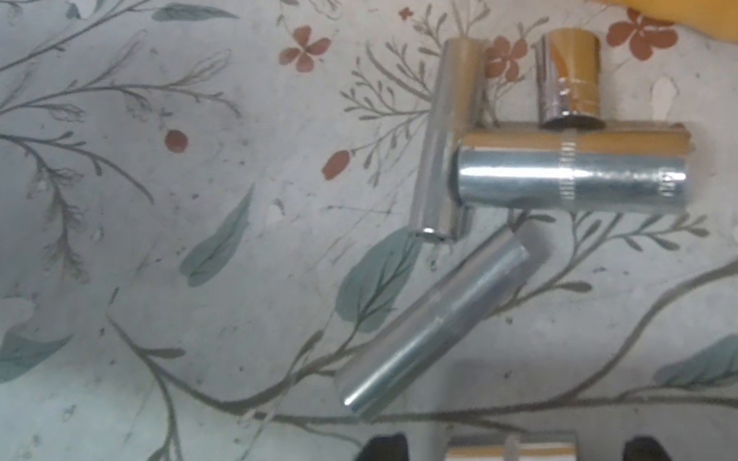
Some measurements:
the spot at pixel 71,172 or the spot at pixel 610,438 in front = The spot at pixel 610,438
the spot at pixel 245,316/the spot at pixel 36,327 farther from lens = The spot at pixel 36,327
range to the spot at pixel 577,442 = 10.4 cm
